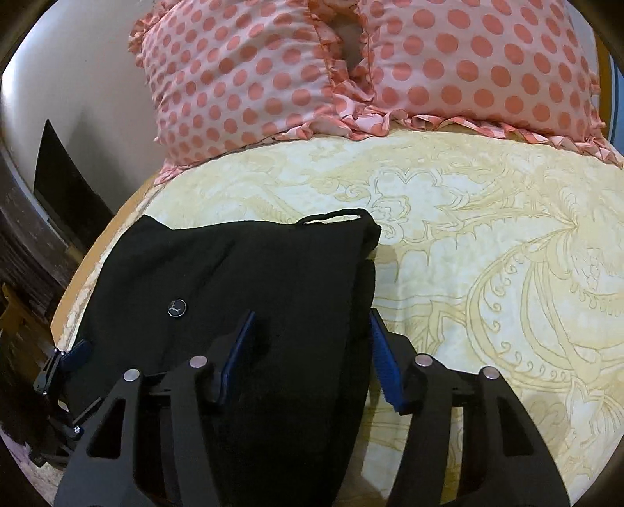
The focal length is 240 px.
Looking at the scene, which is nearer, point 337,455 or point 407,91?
point 337,455

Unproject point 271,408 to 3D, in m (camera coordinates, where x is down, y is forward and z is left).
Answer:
(0.065, 0.087, 0.017)

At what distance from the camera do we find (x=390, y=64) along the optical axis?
9.18 inches

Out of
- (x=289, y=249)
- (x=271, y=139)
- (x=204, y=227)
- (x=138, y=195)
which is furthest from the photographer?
(x=138, y=195)

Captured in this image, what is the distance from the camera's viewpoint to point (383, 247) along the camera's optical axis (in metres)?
0.159

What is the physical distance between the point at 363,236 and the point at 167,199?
0.385m

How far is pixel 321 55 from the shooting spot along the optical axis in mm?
266

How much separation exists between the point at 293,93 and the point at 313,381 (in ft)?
1.172

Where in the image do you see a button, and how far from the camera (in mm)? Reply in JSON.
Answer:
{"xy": [176, 308], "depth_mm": 135}

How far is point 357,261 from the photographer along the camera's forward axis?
0.384ft

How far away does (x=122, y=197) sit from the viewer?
0.828 metres

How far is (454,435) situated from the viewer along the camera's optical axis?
0.073m

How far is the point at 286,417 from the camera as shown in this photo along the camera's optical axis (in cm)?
8.4

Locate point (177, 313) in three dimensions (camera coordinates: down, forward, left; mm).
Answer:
(37, 132, 85)

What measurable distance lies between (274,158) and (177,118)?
257 mm

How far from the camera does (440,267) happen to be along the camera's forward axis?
134 millimetres

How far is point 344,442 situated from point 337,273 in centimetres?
7.8

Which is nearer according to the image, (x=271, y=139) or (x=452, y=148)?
(x=452, y=148)

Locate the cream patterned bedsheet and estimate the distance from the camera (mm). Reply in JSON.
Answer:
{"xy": [487, 253], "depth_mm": 127}
